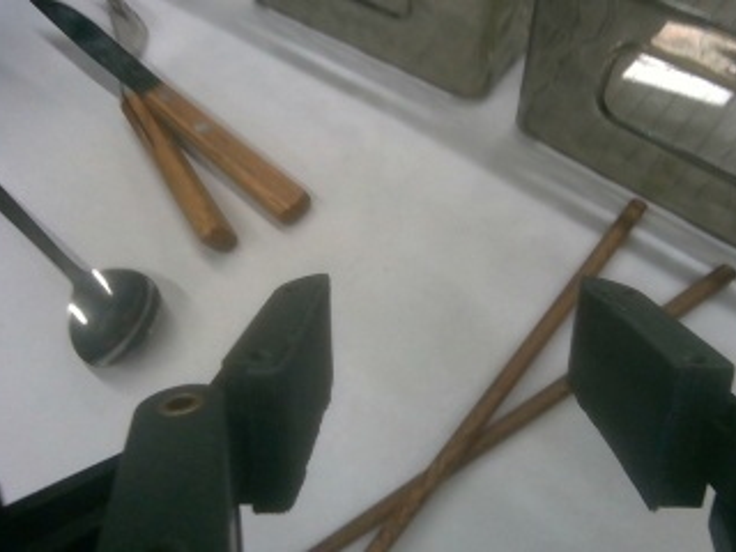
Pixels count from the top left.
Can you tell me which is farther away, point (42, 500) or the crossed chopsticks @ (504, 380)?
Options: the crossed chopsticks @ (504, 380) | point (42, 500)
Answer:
the crossed chopsticks @ (504, 380)
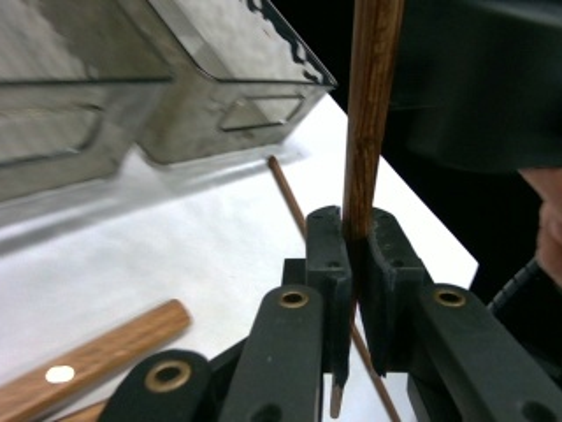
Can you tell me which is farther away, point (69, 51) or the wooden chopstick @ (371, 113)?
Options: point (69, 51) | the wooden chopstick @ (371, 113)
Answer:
point (69, 51)
